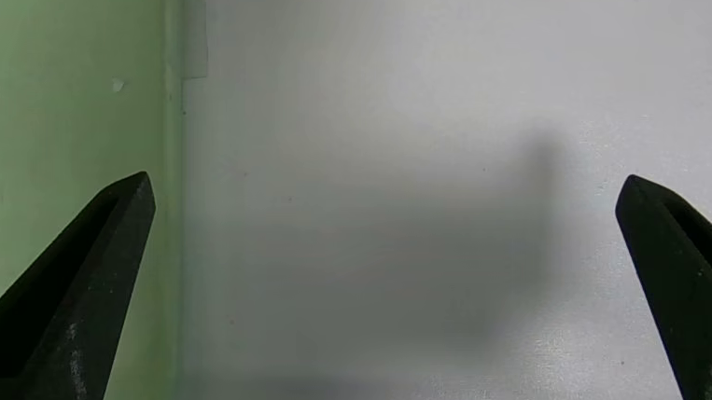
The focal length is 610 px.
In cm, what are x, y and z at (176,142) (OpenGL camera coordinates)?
(-5.0, 1.6, -16.9)

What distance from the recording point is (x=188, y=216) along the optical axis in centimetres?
17.0

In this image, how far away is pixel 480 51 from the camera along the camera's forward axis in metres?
0.17

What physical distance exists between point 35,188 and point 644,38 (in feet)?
0.57

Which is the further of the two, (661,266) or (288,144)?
(288,144)

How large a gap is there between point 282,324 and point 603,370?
0.09 m

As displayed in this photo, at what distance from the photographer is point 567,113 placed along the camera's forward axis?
0.544ft

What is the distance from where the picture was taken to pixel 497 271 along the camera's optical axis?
0.541 ft

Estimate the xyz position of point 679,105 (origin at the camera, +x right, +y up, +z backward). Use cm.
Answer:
(8.5, 2.5, -16.4)

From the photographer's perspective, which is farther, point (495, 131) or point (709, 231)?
point (495, 131)

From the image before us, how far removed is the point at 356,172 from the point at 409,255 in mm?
27

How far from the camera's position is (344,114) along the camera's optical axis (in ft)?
0.55

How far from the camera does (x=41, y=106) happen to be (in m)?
0.17

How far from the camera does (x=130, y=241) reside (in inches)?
4.42

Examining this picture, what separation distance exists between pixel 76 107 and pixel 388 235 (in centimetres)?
9.6

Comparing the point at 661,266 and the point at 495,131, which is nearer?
the point at 661,266

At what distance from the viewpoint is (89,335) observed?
0.09m

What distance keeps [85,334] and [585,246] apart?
126mm

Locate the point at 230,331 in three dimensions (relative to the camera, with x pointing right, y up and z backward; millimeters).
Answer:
(-35, -37, -168)

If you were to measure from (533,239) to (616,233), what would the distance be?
0.02 meters

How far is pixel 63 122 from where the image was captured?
170 mm
